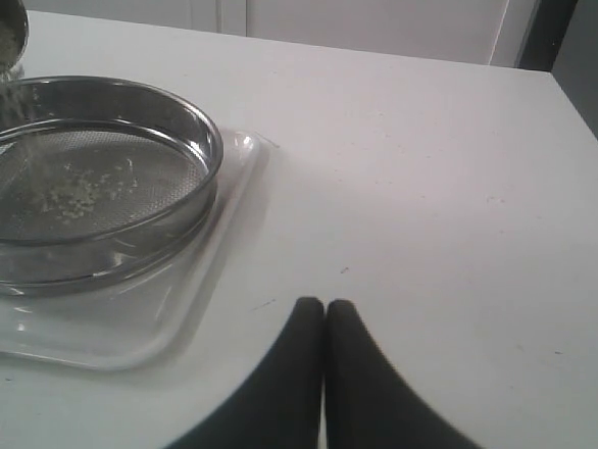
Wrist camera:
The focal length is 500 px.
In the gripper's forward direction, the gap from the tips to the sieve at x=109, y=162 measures 29.7 centimeters.
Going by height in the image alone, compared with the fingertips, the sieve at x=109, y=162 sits higher.
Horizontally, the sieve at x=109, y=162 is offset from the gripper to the left.
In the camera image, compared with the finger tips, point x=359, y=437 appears lower.
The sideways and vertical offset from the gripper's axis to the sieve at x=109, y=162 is 17.1 centimeters left and 4.0 centimeters down.
